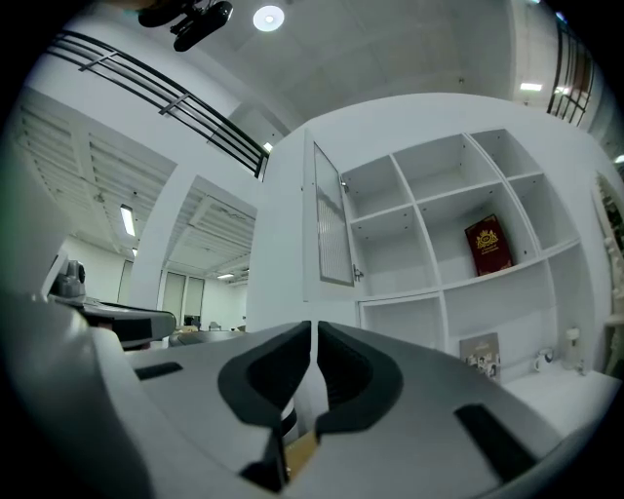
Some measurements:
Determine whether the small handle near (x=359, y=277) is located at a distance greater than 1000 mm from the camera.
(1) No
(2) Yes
1
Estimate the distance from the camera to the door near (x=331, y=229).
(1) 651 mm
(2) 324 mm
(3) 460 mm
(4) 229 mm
3
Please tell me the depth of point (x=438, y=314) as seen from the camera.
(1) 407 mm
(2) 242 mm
1
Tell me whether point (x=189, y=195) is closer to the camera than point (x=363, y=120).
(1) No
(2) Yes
1
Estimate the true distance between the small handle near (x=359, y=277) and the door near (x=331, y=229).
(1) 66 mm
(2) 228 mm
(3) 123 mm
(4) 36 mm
2
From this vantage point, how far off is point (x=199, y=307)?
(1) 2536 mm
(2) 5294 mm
2
